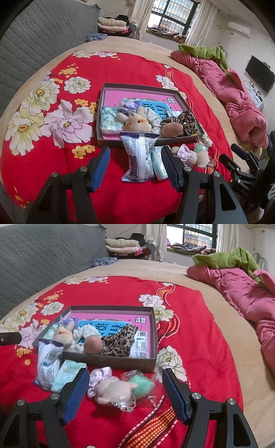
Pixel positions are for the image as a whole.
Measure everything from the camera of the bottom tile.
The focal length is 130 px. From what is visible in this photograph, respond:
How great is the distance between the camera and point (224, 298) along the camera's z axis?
67.0cm

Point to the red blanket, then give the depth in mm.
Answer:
(202, 349), 303 mm

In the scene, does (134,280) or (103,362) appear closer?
(103,362)

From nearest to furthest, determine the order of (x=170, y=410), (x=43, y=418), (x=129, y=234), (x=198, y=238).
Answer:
(x=43, y=418), (x=170, y=410), (x=129, y=234), (x=198, y=238)

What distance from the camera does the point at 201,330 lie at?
1.196 feet

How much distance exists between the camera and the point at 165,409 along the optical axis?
0.181 m

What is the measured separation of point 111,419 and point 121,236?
9.423ft

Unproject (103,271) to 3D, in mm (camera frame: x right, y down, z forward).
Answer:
(-271, -525, 931)

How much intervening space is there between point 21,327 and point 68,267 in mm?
802

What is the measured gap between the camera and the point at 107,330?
341 millimetres

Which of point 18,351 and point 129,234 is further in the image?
point 129,234

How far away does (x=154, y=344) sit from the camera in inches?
11.11

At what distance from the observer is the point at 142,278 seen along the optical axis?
774 mm

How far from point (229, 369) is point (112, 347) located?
0.930 feet

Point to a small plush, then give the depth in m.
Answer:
[114, 391], 0.160 m

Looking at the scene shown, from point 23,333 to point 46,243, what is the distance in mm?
763

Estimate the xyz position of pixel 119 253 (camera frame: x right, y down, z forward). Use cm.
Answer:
(-24.1, -122.0, 162.2)

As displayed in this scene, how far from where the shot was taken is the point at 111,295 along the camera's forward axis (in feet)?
1.745

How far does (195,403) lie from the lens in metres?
0.069

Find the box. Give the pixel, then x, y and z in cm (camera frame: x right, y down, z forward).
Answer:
(108,360), at (-5.3, 4.5, 23.2)
